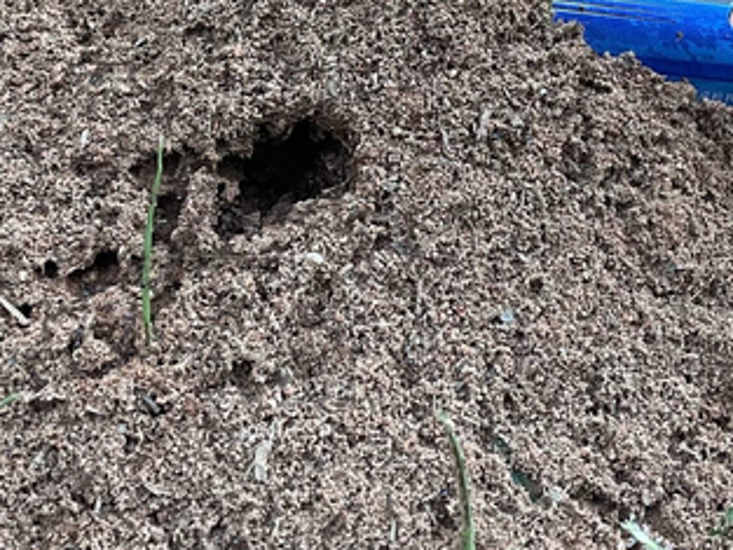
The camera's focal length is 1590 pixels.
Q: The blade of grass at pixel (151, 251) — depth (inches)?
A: 14.5
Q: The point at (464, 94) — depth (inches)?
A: 15.2
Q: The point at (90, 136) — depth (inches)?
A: 15.1
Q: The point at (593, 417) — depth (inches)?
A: 14.2
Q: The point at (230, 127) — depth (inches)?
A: 15.0
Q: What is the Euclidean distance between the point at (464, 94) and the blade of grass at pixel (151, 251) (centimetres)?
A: 8.4
